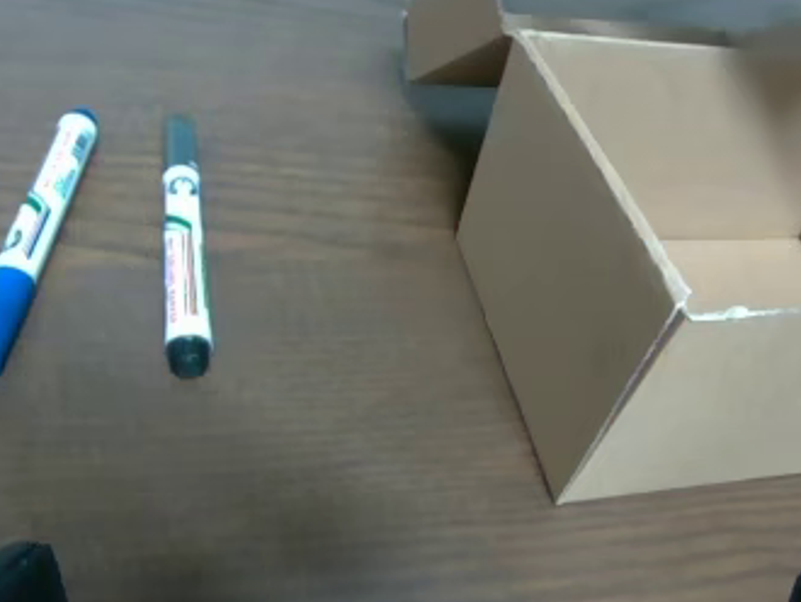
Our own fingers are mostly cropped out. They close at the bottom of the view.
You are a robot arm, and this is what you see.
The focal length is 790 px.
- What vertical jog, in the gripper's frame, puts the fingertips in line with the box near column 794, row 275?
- For the arm to point straight at the box near column 794, row 275, its up/down shift in the tool frame is 7.9 centimeters down.
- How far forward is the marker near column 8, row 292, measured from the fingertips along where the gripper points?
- For the fingertips to be even with the marker near column 8, row 292, the arm must advance 17.0 centimeters.
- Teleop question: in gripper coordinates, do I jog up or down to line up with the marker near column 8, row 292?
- In the tool frame, the vertical direction toward the marker near column 8, row 292 is down.
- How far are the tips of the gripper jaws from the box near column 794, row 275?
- The Euclidean distance from the gripper fingertips to the box near column 794, row 275 is 33.8 centimeters.
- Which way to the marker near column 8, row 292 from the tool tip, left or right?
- With respect to the fingers, the marker near column 8, row 292 is located on the left.
